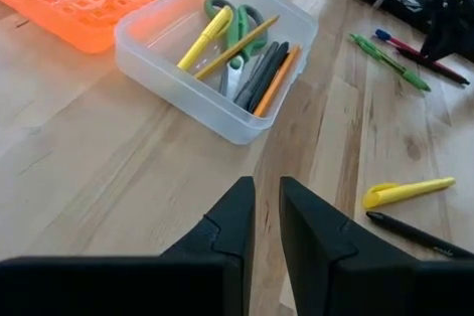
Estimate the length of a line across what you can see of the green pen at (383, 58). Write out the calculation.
Physical size ~ 14.1 cm
Opposite edges: (350, 35), (430, 91)
Apparent size = sqrt((430 - 350)**2 + (91 - 35)**2) = 98 px
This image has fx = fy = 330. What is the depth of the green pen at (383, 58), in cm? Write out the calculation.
Distance = focal length * physical size / apparent size = 330 * 14.1 / 98 = 47.5 cm
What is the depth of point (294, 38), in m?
0.38
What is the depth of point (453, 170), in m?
0.36
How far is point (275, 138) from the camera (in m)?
0.28
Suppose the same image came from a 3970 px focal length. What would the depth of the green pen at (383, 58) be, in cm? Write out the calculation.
Distance = focal length * physical size / apparent size = 3970 * 14.1 / 98 = 571.2 cm
